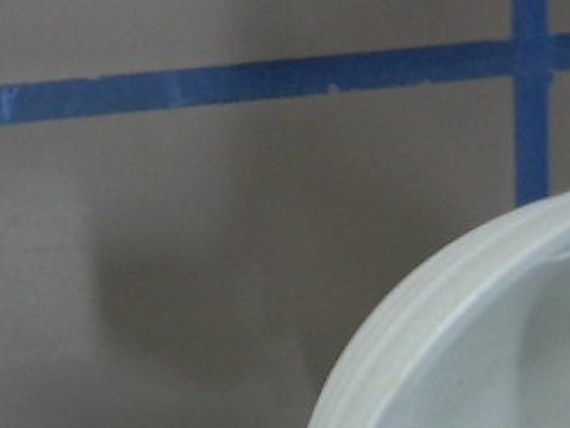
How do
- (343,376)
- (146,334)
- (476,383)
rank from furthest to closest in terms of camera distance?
(146,334)
(476,383)
(343,376)

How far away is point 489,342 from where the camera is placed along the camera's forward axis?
0.631 ft

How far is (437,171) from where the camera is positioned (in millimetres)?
219

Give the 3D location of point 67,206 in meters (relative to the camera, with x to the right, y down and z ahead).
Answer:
(-0.059, -0.002, 0.205)

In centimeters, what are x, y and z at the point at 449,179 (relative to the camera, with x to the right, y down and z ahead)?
(4.6, -1.0, 22.0)

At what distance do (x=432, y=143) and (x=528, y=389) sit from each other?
0.234ft

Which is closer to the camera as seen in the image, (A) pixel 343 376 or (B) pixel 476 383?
(A) pixel 343 376

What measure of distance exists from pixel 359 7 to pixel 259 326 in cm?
9.3

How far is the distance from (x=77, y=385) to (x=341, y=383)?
0.090 metres

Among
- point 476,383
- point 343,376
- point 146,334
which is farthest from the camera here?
point 146,334

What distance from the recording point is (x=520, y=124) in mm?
221

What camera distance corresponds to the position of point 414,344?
0.469 ft

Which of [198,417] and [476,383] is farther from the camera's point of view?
[198,417]

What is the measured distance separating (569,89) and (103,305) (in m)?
0.145

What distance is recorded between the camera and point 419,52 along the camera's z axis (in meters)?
0.211

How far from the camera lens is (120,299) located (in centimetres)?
21.2

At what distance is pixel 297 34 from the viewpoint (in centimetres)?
20.5

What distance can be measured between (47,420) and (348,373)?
0.334ft

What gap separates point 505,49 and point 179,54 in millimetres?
89

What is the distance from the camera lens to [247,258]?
0.215 m

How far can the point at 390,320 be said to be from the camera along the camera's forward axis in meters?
0.162

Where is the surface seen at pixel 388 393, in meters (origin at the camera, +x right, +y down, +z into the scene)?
(0.019, 0.033, 0.138)
